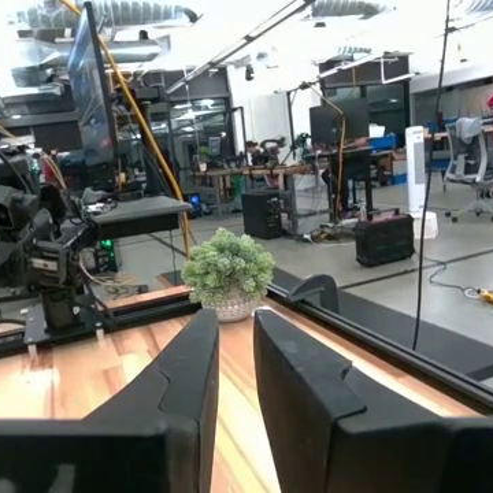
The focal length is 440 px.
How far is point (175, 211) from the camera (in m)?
1.20
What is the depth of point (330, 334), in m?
0.63
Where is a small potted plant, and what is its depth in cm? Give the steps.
Location: (230, 266)
Edges: (194, 248), (261, 298)
Size in pixels = sqrt((261 - 194)^2 + (298 - 248)^2) = 84 px
Real size ≈ 13.2 cm
Distance from the camera = focal length * real size / size in pixels = 440 * 13.2 / 84 = 69.1 cm
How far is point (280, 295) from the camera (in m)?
0.77
